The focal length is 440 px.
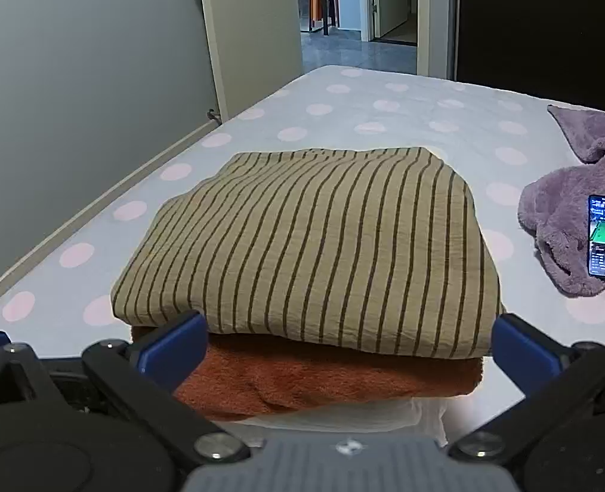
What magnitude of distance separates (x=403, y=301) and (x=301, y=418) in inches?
5.03

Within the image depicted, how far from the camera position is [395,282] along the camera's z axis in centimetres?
25.1

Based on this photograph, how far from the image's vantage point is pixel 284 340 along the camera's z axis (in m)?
0.276

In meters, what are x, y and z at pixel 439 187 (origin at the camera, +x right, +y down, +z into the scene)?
(0.091, -0.038, 0.289)

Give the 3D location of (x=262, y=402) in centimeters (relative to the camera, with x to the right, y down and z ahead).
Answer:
(-2.8, 10.6, 29.1)

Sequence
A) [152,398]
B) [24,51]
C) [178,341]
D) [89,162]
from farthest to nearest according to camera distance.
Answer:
[89,162], [24,51], [178,341], [152,398]

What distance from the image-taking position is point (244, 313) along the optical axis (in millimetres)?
260

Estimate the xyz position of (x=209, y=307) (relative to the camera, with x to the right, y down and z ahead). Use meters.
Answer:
(-0.057, 0.038, 0.270)

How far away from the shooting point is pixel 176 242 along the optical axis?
11.91 inches

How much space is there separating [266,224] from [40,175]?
4.652ft

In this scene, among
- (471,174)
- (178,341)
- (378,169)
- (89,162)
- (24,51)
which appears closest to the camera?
(178,341)

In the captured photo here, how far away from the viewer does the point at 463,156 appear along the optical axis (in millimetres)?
848

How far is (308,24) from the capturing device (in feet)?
11.298

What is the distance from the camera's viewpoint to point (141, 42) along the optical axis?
153.4 centimetres

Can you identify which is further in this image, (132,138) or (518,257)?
(132,138)

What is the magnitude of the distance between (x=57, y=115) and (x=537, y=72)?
6.644 ft

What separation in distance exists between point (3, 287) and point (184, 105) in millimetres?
1063

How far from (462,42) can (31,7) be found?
185.7cm

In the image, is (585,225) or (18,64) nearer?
(585,225)

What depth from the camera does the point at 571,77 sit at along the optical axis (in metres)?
1.678

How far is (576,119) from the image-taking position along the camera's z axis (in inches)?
35.66

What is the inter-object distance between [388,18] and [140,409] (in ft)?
12.596

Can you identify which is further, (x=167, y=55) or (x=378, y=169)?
(x=167, y=55)
